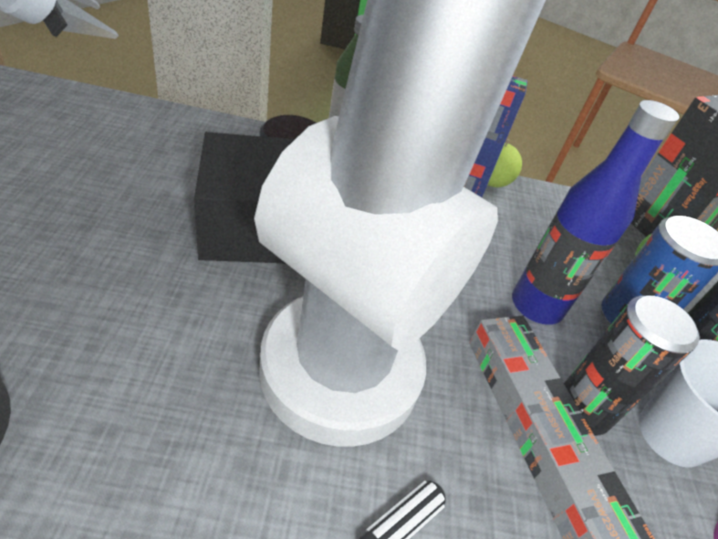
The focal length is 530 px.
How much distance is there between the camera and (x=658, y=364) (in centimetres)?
38.5

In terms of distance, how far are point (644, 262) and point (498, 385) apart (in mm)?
194

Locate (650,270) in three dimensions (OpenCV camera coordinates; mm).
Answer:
(280, 1, 507)

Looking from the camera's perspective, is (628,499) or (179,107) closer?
(628,499)

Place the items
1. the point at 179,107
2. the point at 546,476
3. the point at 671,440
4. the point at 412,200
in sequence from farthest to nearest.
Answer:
the point at 179,107, the point at 671,440, the point at 546,476, the point at 412,200

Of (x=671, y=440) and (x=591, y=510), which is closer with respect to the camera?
(x=591, y=510)

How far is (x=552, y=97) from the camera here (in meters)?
2.66

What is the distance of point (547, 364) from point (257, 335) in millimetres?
261

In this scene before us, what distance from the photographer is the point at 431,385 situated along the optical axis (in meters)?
0.47

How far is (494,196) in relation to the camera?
699 mm

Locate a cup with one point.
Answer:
(685, 413)

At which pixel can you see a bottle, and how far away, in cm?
[590, 220], 45.7 cm

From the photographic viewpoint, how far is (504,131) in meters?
0.57

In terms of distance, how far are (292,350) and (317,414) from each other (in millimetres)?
61

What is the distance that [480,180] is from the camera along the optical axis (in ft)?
2.04

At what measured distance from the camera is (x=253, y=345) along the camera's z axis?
0.47 m

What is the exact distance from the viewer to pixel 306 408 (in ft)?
1.31

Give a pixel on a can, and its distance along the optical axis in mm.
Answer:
(669, 266), 490 mm

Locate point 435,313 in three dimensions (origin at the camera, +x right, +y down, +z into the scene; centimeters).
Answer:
(5.2, 3.0, 35.6)

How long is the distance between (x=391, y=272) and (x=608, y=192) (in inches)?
10.14
